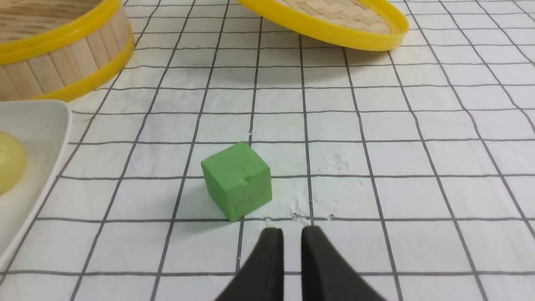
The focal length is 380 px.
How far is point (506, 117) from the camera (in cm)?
33.8
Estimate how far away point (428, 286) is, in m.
0.227
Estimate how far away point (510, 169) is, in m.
0.294
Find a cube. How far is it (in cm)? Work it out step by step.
Location: (236, 174)
Edge pixels: (221, 151), (256, 209)
Apparent span = √((256 - 221)² + (209 - 151)²) = 68 px
Physical span ≈ 4.8 cm
Depth = focal length · physical span / apparent span = 380 · 4.8 / 68 = 26.8 cm
